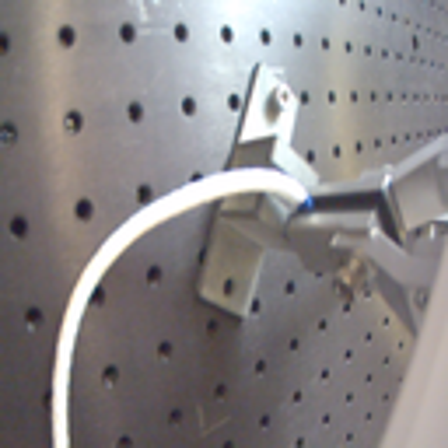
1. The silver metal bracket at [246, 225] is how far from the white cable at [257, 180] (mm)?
29 millimetres
